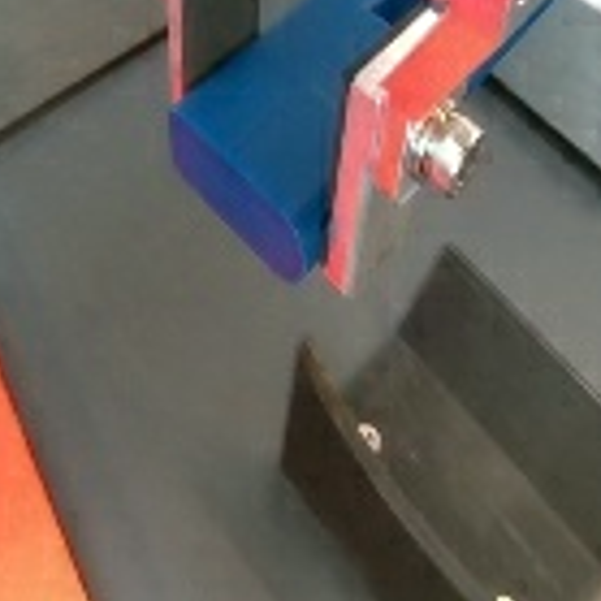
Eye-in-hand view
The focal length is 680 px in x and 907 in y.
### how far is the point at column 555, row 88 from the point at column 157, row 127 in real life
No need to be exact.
23 cm

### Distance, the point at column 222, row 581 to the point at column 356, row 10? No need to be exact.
18 cm

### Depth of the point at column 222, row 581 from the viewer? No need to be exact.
28 cm

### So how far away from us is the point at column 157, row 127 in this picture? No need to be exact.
39 cm

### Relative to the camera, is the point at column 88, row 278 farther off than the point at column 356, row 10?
yes

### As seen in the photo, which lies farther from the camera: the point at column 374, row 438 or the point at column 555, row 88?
the point at column 555, row 88

